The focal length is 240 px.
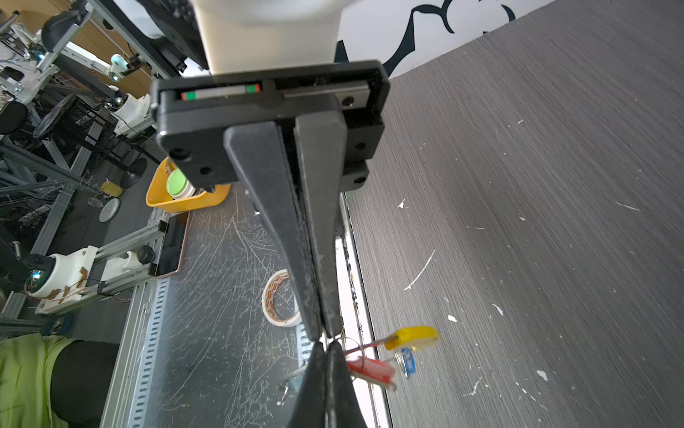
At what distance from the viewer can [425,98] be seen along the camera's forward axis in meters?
0.524

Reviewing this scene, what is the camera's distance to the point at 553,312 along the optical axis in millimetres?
305

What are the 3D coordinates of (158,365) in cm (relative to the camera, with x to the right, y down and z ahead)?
(-34.4, 28.7, 49.3)

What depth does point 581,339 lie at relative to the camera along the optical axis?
287mm

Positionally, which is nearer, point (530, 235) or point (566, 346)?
point (566, 346)

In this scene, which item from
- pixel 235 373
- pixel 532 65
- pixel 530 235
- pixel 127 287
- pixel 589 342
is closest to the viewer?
pixel 589 342

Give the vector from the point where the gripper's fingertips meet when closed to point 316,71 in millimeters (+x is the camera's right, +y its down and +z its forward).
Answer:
(-3, -107, 6)

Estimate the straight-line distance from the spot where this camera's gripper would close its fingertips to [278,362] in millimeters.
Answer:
368

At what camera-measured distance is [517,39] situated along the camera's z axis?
1.632ft

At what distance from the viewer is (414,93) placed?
1.776 feet

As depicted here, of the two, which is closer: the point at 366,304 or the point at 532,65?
the point at 366,304

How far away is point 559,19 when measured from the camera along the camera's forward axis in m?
0.479

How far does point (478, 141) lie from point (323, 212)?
46.3 centimetres

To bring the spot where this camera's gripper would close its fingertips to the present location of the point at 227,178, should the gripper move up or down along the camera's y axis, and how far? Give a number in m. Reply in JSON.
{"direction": "up", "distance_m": 0.069}

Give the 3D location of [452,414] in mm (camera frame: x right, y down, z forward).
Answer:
(159, 233, 301)

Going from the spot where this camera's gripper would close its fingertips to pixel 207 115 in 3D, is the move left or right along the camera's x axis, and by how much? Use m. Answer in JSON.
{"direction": "left", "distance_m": 0.042}

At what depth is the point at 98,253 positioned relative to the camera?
710 mm

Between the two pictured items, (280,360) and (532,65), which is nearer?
(280,360)

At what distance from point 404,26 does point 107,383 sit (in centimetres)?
110.2

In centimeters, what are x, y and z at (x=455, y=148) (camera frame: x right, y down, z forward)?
(24.3, -11.9, 44.8)

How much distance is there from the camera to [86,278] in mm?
667

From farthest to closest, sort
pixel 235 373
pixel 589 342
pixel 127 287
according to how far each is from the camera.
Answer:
1. pixel 127 287
2. pixel 235 373
3. pixel 589 342

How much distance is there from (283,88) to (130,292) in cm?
75.2

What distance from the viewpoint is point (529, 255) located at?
0.339 meters

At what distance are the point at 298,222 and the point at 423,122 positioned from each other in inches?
19.60

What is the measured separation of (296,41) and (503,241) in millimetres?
397

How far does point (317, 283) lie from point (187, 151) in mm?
71
